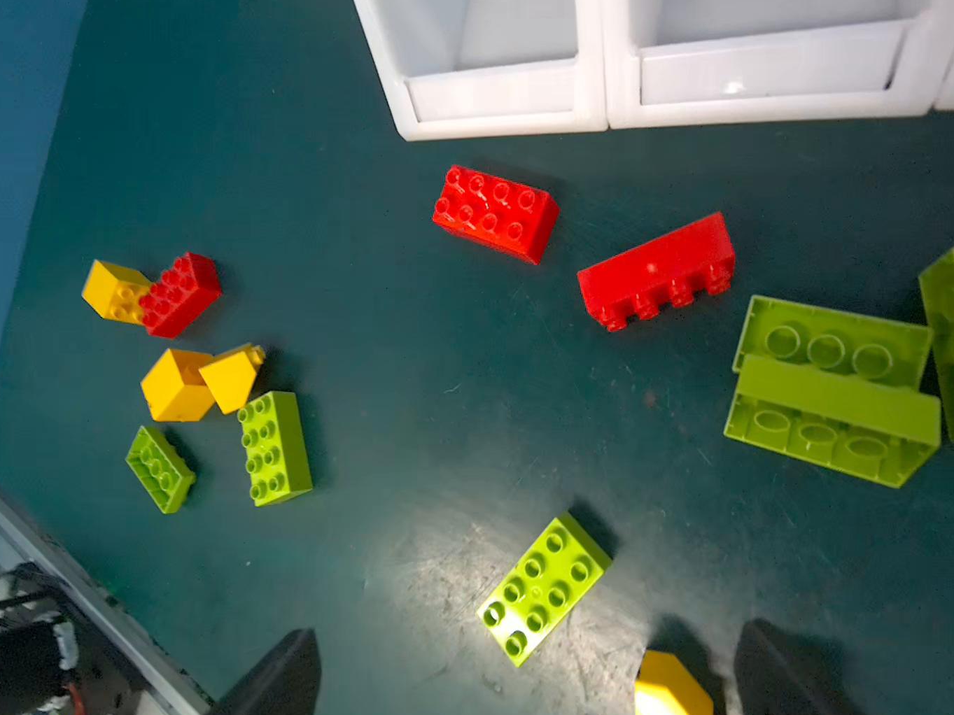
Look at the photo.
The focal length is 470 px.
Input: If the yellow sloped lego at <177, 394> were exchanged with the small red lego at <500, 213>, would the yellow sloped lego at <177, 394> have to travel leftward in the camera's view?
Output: no
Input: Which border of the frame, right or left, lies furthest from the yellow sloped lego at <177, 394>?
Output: right
